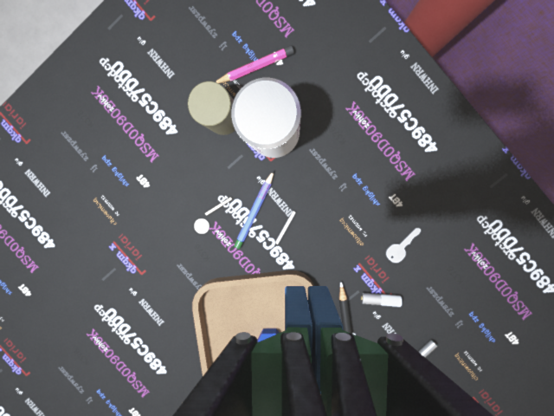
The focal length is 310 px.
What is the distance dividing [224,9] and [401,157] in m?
0.299

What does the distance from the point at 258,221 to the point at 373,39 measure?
0.909ft

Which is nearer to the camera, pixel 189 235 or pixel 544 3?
pixel 189 235

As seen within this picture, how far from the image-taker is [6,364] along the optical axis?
0.464 metres

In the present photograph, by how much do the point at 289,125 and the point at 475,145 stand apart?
26.6 cm

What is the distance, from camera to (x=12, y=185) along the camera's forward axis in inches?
17.29

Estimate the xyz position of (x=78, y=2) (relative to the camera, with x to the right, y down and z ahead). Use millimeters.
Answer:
(-866, -896, 1346)

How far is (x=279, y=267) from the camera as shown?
426 mm

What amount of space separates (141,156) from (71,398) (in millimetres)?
377

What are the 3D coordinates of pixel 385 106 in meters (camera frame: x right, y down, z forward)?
(0.140, -0.131, 0.399)

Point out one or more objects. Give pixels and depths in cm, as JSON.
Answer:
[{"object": "cylinder", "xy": [212, 107], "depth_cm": 34.3}, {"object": "battery", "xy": [381, 299], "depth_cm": 40.7}, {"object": "coin", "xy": [202, 225], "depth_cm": 42.5}, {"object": "can", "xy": [267, 116], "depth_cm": 28.9}, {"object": "pencil", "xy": [254, 211], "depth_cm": 41.2}, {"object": "key", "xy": [399, 249], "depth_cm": 41.1}]

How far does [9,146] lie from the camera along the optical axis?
434mm

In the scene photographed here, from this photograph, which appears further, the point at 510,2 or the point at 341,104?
the point at 510,2

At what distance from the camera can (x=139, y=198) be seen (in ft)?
1.408

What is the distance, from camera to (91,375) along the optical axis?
0.457 m

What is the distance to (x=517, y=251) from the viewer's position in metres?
0.404

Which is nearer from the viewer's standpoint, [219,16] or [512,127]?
[219,16]

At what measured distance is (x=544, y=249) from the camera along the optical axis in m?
0.402
